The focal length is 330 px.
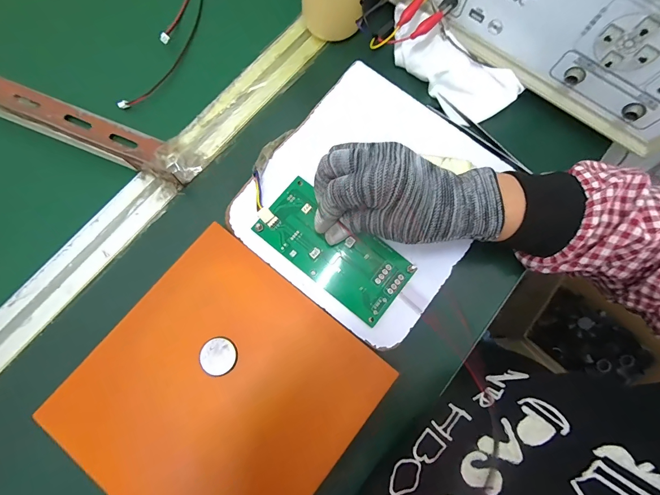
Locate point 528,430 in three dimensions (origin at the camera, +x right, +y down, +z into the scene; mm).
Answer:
(118, 109, 193)

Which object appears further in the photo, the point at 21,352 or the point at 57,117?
the point at 57,117

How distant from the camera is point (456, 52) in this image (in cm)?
32.7

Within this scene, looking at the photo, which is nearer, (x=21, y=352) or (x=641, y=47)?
(x=641, y=47)

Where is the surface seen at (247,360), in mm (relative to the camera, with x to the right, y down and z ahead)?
(-66, 90, 260)

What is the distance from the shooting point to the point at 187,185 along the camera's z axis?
1.027 ft

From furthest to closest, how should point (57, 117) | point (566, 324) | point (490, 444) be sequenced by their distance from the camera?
point (566, 324), point (57, 117), point (490, 444)

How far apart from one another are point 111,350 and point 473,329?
0.301 meters

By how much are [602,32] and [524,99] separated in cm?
7.4

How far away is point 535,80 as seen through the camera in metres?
0.320

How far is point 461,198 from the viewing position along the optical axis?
234 mm

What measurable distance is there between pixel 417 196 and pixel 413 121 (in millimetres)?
163

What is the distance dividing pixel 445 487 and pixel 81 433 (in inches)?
9.92

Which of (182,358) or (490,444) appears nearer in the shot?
(490,444)

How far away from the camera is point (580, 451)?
0.569 ft

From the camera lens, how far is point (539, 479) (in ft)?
0.564

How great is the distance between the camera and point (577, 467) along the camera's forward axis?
0.168 m

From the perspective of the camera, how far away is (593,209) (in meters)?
0.241

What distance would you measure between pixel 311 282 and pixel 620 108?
0.318 m

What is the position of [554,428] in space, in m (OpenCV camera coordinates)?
(0.130, 0.104, 0.187)

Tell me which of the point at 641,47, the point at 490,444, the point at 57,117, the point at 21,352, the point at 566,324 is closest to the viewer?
the point at 490,444

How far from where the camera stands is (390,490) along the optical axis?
0.219m

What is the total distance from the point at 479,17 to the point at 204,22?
0.370 meters
